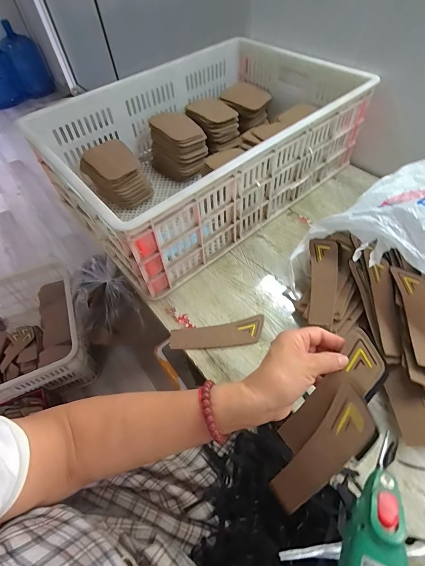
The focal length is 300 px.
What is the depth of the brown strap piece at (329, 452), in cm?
31.8
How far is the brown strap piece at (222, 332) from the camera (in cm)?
48.1
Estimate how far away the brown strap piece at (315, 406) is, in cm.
32.6
